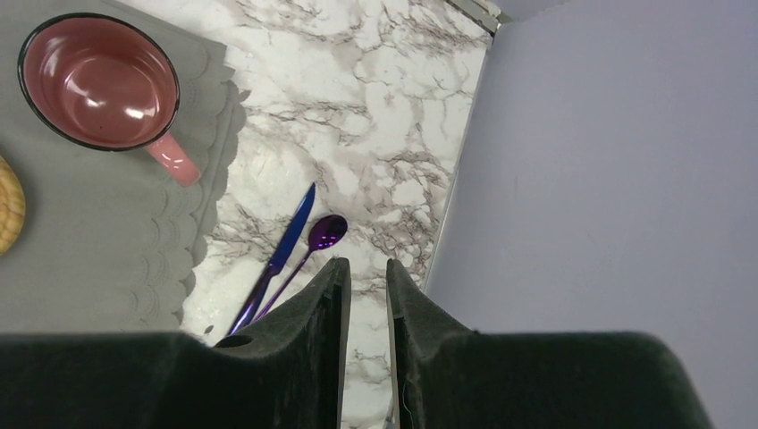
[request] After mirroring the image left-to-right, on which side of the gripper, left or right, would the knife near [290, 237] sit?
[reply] right
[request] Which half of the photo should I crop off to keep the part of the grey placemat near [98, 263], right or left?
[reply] right
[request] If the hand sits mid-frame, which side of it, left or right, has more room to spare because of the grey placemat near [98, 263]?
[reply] right
